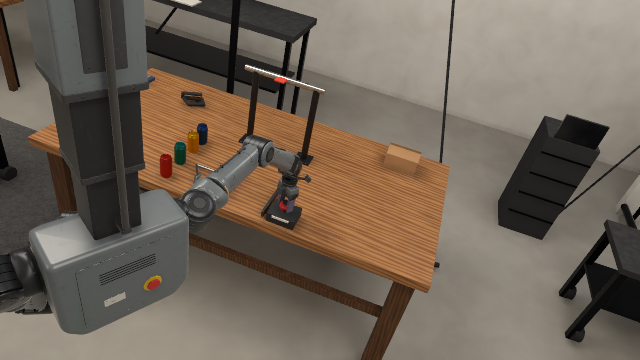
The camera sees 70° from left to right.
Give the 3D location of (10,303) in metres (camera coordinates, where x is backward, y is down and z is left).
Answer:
(-1.016, 0.275, 0.689)

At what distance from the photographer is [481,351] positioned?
2.67m

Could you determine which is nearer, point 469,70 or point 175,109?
point 175,109

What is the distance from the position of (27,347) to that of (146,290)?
1.50 metres

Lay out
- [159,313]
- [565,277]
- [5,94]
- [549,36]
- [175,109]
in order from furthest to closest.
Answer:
[549,36]
[5,94]
[565,277]
[175,109]
[159,313]

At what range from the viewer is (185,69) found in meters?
4.81

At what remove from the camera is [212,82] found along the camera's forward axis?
4688 millimetres

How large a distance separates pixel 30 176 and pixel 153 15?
3.21 metres

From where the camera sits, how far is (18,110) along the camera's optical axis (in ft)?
12.12

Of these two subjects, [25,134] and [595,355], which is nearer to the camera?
[595,355]

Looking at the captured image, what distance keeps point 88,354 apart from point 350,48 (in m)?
3.95

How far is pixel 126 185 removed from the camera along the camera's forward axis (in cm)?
98.9

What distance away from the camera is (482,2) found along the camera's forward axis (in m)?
4.43

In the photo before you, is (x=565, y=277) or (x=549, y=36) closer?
(x=565, y=277)

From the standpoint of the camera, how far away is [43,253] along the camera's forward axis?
96.7cm

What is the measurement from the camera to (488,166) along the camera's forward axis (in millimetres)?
4372

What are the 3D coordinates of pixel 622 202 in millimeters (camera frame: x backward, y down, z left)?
(-4072, 201, -2698)

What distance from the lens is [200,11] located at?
3.46 metres

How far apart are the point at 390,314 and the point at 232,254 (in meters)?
0.84

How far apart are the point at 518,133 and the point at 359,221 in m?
3.55

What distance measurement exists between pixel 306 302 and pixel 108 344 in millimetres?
1073

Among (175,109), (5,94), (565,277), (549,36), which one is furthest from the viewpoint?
(549,36)

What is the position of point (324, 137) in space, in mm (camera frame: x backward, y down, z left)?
(-2694, -251, -27)
